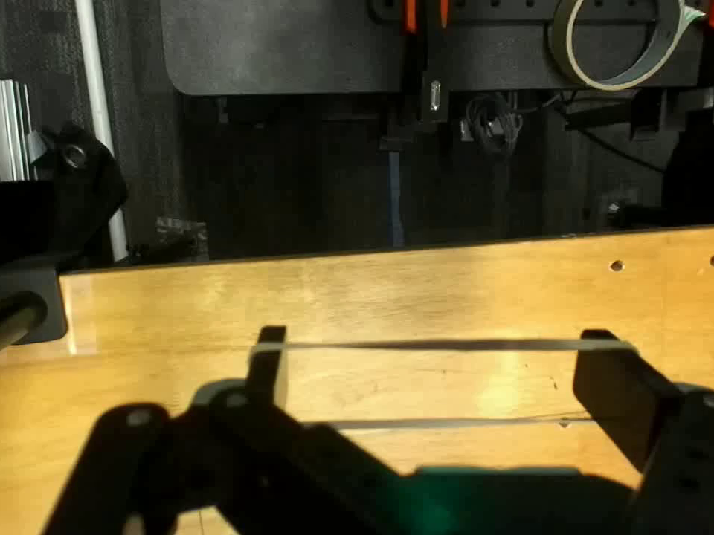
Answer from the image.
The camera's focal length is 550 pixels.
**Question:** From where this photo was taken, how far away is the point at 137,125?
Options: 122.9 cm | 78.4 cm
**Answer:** 122.9 cm

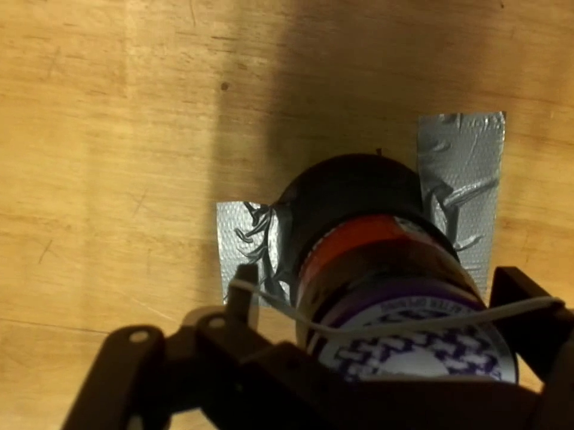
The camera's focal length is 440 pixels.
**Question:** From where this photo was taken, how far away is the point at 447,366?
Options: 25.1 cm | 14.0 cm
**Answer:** 14.0 cm

